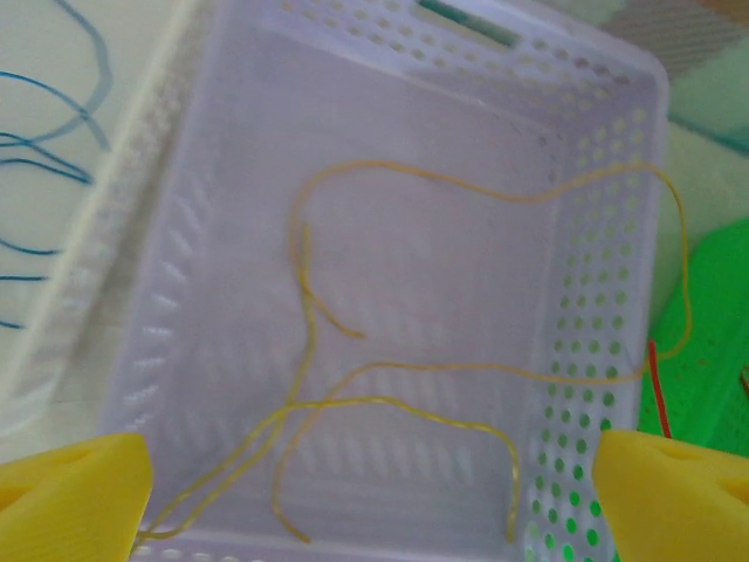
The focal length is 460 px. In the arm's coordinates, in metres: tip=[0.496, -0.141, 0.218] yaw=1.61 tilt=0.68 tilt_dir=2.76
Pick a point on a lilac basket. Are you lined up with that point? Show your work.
Lilac basket: at (492, 281)
Spot straight below the gripper: (272, 391)
Gap right in the picture: about 0.146 m
Gap up in the picture: about 0.068 m
Picture right, in the arm's axes = (cos(yaw), sin(yaw)) = (cos(1.61), sin(1.61)) = (-0.039, 0.999)
Picture up, in the arm's axes = (-sin(yaw), cos(yaw)) = (-0.999, -0.039)
Move = gap right * picture right + gap up * picture up = 0.146 * (-0.039, 0.999) + 0.068 * (-0.999, -0.039) = (-0.074, 0.143) m
Target = tip + move = (0.496, -0.141) + (-0.074, 0.143) = (0.422, 0.002) m
Length of the move = sqrt((-0.074)^2 + 0.143^2) = 0.161 m
Lined up (within 0.02 m)? 0.161 >= 0.02, so no
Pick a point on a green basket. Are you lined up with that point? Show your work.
Green basket: at (703, 351)
Spot straight below the gripper: (272, 391)
Gap right in the picture: about 0.248 m
Gap up in the picture: about 0.019 m
Picture right, in the arm's axes = (cos(yaw), sin(yaw)) = (cos(1.61), sin(1.61)) = (-0.039, 0.999)
Picture up, in the arm's axes = (-sin(yaw), cos(yaw)) = (-0.999, -0.039)
Move = gap right * picture right + gap up * picture up = 0.248 * (-0.039, 0.999) + 0.019 * (-0.999, -0.039) = (-0.029, 0.247) m
Target = tip + move = (0.496, -0.141) + (-0.029, 0.247) = (0.467, 0.106) m
Length of the move = sqrt((-0.029)^2 + 0.247^2) = 0.249 m
Lined up (within 0.02 m)? 0.249 >= 0.02, so no
